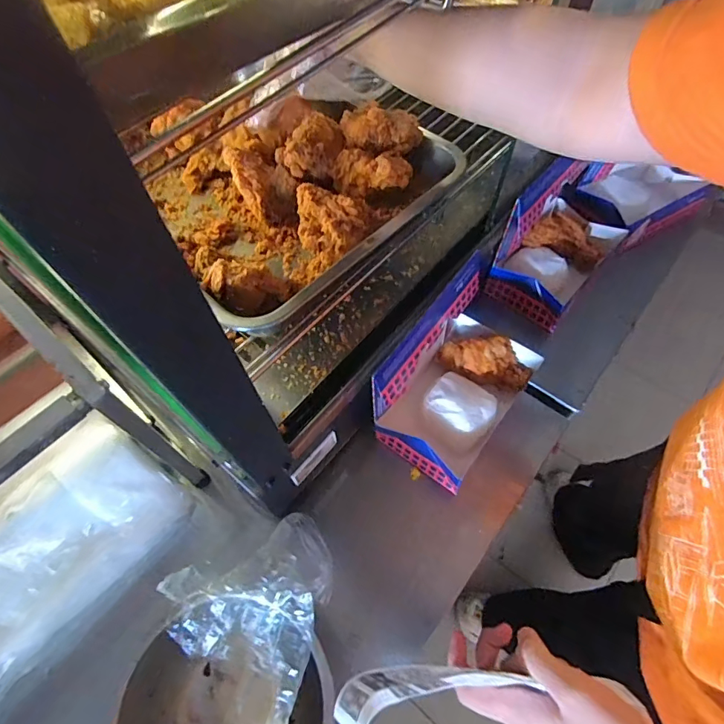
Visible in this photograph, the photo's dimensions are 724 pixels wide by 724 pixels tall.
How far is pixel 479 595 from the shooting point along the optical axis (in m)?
1.105

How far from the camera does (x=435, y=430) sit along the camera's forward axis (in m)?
0.519

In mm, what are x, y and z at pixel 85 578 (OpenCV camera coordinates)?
(-272, 213, 435)

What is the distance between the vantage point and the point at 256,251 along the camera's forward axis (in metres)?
0.431

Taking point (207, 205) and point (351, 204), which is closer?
point (351, 204)

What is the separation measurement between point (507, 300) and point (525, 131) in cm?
30.4

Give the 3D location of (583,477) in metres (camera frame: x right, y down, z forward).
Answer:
(0.601, 0.314, 1.203)

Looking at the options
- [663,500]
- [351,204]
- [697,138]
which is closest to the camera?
[697,138]

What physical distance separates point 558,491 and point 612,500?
0.132 m

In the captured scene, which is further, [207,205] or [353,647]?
[353,647]

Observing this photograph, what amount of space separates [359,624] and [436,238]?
0.490 metres

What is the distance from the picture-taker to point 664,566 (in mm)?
310

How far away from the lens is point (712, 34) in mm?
203

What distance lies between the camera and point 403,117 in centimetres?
43.2

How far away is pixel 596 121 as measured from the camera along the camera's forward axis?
0.283 metres

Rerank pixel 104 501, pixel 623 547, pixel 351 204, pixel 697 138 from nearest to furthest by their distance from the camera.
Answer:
pixel 697 138 < pixel 351 204 < pixel 104 501 < pixel 623 547

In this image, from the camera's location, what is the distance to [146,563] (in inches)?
18.11

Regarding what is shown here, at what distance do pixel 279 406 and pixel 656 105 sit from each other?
0.339 meters

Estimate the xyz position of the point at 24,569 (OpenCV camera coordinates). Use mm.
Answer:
(-320, 196, 420)

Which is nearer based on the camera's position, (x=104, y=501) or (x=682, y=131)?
(x=682, y=131)

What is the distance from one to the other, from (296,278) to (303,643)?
12.25 inches

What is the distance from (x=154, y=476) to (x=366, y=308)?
0.925ft

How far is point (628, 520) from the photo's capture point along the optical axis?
115.8 cm
